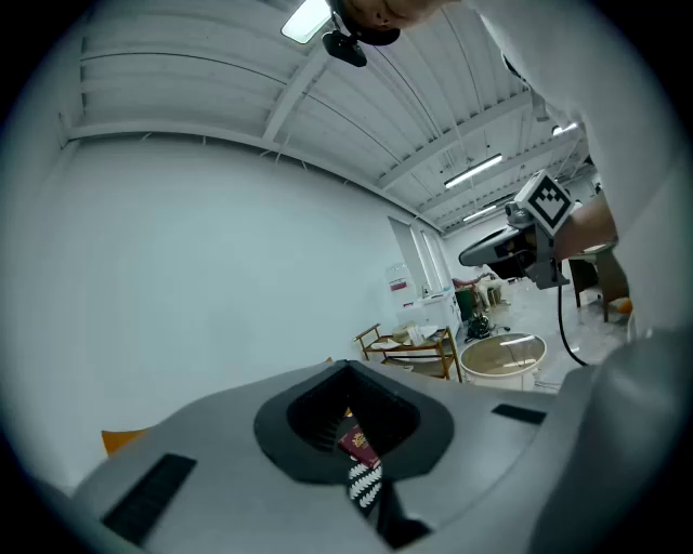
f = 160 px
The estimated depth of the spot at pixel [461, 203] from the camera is 4.33 m.
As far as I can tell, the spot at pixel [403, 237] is 3.56 m from the camera.
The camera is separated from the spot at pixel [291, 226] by 1.40 m.
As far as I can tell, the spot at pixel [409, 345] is 1.07 m from the camera.
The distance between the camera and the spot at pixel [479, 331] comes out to 2.02 m.
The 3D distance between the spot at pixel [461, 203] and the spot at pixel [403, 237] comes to 2.90 m.
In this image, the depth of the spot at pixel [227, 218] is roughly 1.02 m.
